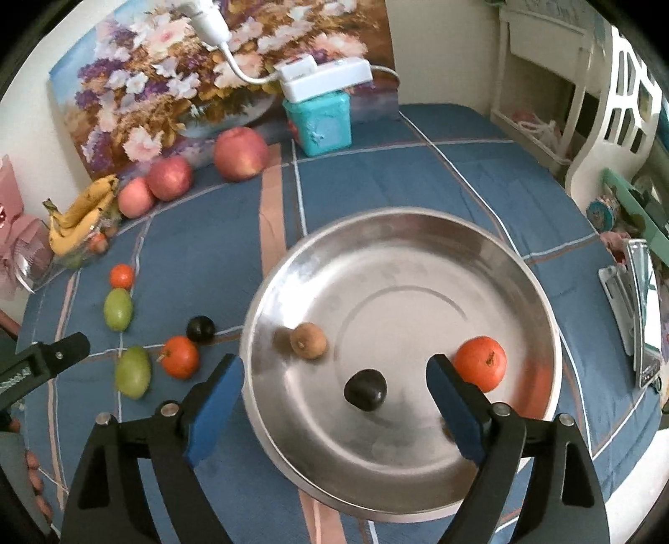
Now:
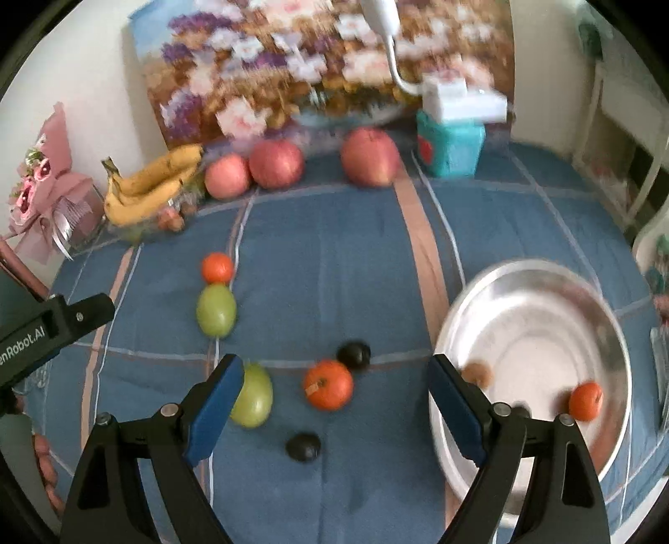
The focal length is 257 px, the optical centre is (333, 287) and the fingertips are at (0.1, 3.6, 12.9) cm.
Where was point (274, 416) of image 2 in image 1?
[153, 389]
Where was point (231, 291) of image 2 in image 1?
[131, 293]
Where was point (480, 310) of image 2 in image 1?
[315, 271]
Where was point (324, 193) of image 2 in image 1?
[203, 194]
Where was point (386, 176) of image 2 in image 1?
[250, 167]
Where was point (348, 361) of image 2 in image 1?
[191, 336]
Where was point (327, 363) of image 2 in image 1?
[172, 338]
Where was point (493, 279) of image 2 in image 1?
[322, 236]
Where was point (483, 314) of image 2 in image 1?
[320, 275]
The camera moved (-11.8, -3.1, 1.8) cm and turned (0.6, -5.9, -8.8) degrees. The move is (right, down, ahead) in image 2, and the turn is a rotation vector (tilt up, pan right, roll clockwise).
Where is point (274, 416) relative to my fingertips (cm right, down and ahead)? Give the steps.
Same point in image 1: (153, 389)
Lens distortion: too large to triangulate
Depth ≈ 18.8 cm
Right of the camera ≈ -4.8 cm
Down from the camera ≈ 10.6 cm
Offset = (right, down, depth) − fingertips = (-4.8, 10.6, 18.8) − (0.1, 3.6, 12.9) = (-4.9, 7.0, 5.9) cm
Is that point where the fingertips would close? no
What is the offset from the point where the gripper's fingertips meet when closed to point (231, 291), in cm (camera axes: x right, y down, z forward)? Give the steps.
Same point in image 1: (131, 293)
Lens distortion: too large to triangulate
Depth ≈ 23.6 cm
Right of the camera ≈ -10.0 cm
Down from the camera ≈ 0.5 cm
Offset = (right, down, depth) − fingertips = (-10.0, 0.5, 23.6) − (0.1, 3.6, 12.9) = (-10.1, -3.1, 10.7) cm
Is that point where the fingertips would close? no
